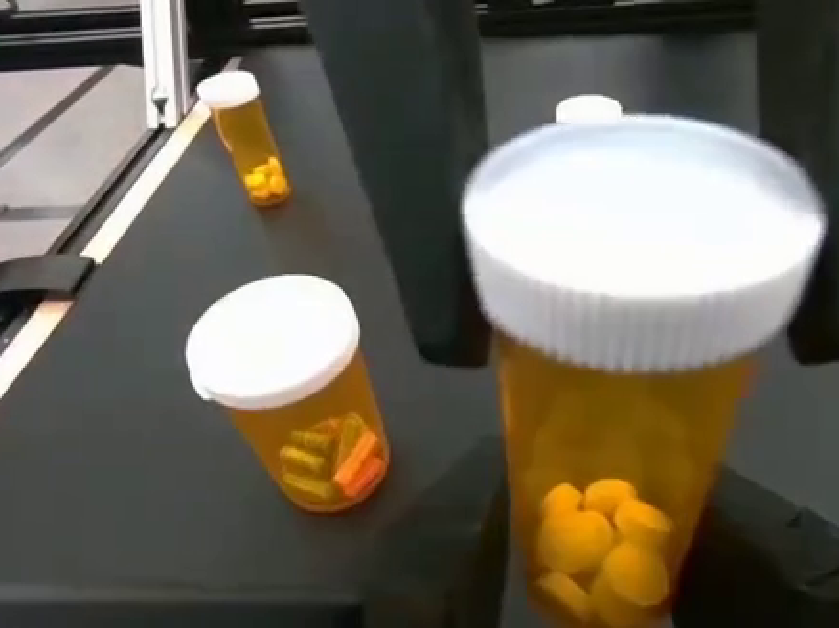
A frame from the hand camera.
(1) In this image, is the white cap at 646,223 less than 20cm from the tips of the fingers?
Solution: Yep.
